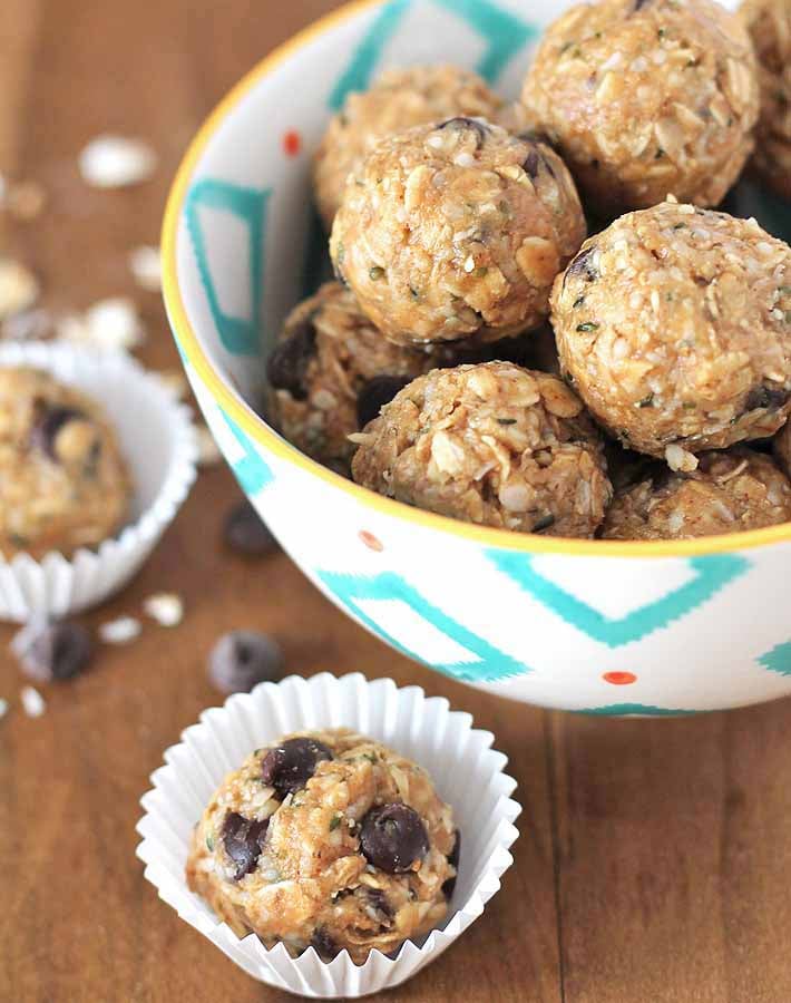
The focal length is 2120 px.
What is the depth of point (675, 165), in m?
0.274
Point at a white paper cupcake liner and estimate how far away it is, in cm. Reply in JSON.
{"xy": [368, 717], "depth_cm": 29.5}
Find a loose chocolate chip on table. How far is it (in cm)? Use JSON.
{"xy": [54, 650], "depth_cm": 31.7}
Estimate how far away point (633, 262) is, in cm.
25.5
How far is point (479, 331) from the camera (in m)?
0.273
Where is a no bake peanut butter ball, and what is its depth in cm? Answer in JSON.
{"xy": [457, 233], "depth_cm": 26.5}
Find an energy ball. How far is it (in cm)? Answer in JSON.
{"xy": [325, 846], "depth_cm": 26.4}
